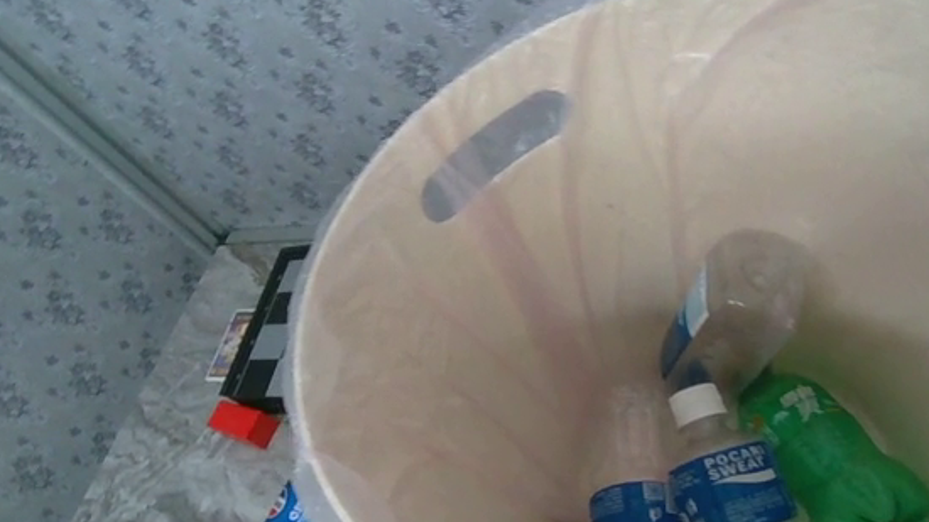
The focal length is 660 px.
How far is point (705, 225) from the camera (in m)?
0.376
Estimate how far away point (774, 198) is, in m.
0.340
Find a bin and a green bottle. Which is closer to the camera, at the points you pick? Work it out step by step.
Bin: pixel (843, 108), depth ≈ 27.6 cm
Green bottle: pixel (867, 502), depth ≈ 35.4 cm
Depths: 27.6 < 35.4
Closer: bin
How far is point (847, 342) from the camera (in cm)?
39.0
